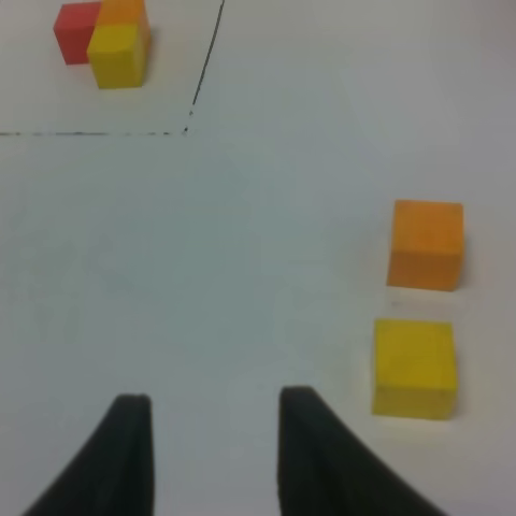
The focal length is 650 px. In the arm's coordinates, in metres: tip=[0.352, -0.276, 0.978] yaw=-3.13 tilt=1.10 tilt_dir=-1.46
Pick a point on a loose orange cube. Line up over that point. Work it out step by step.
Loose orange cube: pixel (426, 245)
Spot straight below the gripper: below the image
Error right in the image ≈ 0.105 m
Error up in the image ≈ 0.204 m
Image right, in the arm's axes = (cos(yaw), sin(yaw)) = (cos(-3.13), sin(-3.13)) = (-1.000, -0.012)
Image up, in the arm's axes = (-sin(yaw), cos(yaw)) = (0.012, -1.000)
Move = error right · image right + error up · image up = 0.105 · (-1.000, -0.012) + 0.204 · (0.012, -1.000) = (-0.103, -0.205) m
New position = tip + move = (0.352, -0.276) + (-0.103, -0.205) = (0.249, -0.481) m
Length of the move = √((-0.103)² + (-0.205)²) = 0.229 m
Already lined up (within 0.02 m)? 0.229 ≥ 0.02, so no
